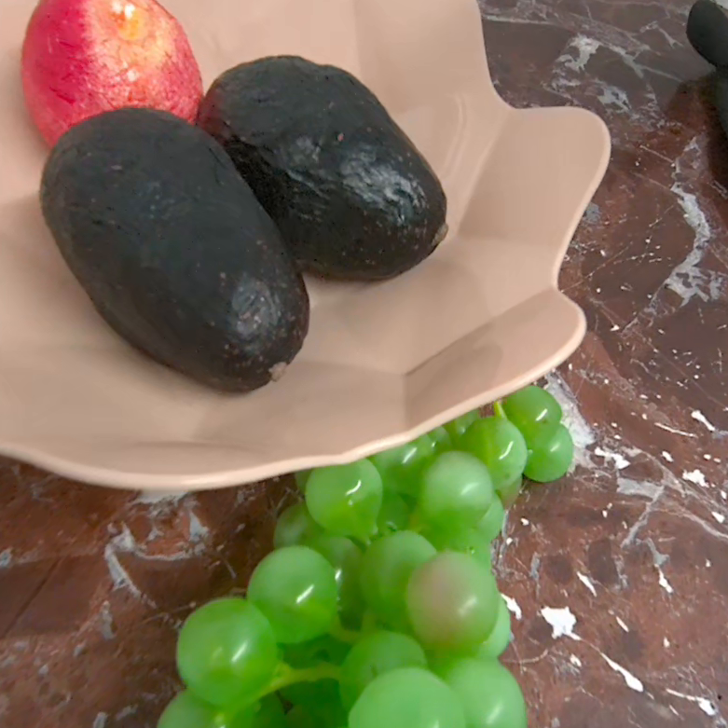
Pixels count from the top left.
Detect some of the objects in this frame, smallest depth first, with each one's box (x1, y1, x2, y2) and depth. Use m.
dark avocado: [40, 108, 309, 392], 0.163 m
dark avocado: [198, 56, 446, 281], 0.197 m

